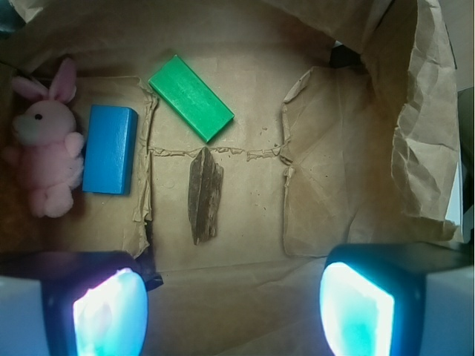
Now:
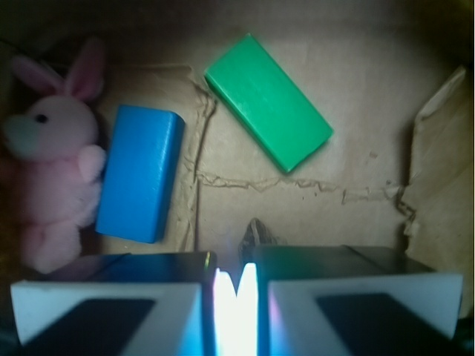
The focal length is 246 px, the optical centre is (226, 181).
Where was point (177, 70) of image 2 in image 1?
[130, 79]
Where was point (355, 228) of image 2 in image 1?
[257, 176]
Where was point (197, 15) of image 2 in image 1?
[140, 41]
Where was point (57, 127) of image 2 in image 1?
[50, 121]
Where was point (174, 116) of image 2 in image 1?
[130, 110]
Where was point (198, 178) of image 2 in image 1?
[150, 151]
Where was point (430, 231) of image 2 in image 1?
[304, 174]
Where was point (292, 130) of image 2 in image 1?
[208, 115]
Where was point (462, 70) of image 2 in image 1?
[308, 70]
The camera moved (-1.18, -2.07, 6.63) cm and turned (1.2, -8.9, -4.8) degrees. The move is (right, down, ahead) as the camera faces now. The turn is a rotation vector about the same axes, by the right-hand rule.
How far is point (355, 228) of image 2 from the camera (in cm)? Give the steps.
Same point in image 1: (257, 176)
Lens distortion: small
Without the rotation = (257, 176) rotated by (-1.2, 8.9, 4.8) degrees = (297, 185)
Parallax in x = 297 - 355 = -58 px
Pixels from centre = 297 - 226 = 71 px
Depth = (focal length * move right - pixels from centre * move ahead) / parallax = (246 * (-1.18) - 71 * 6.63) / (-58) = (-290.28 - 470.73) / (-58) = -761.01 / (-58) = 13.1 cm
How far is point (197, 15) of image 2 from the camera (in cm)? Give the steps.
Same point in image 1: (140, 41)
Lens distortion: too large to triangulate
Estimated depth ≈ 11.8 cm
